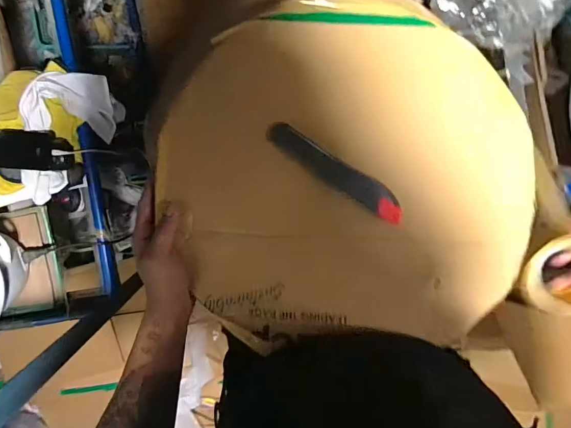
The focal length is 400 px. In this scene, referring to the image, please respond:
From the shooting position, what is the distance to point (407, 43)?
17.11 inches

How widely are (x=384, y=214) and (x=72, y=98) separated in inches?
25.76

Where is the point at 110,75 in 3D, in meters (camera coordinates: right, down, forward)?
(-0.620, -0.492, 1.309)

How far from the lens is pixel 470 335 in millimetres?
1360

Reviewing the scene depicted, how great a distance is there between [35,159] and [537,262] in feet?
2.739

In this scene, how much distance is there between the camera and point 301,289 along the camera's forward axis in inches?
18.14

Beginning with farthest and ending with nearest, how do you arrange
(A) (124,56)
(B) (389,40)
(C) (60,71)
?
(A) (124,56) → (C) (60,71) → (B) (389,40)

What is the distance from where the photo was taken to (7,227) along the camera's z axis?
79.6 cm

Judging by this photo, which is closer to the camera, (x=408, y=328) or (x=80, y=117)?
(x=408, y=328)

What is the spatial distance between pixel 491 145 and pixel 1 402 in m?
0.636

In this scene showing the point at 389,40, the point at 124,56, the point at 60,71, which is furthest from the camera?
the point at 124,56

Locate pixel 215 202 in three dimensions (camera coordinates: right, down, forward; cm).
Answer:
(-8.2, -1.4, 45.0)

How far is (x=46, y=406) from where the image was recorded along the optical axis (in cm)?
174.2

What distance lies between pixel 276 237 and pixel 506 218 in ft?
0.790

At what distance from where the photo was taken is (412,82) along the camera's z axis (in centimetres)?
43.8

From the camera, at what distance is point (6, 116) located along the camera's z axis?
741 mm

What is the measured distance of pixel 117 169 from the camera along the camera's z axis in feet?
4.226

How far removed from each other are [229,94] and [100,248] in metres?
0.533

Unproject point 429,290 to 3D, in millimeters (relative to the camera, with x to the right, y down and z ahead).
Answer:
(149, 80, 460)

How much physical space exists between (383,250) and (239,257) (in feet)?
0.527

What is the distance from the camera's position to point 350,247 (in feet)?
1.535

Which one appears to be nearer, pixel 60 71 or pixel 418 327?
pixel 418 327
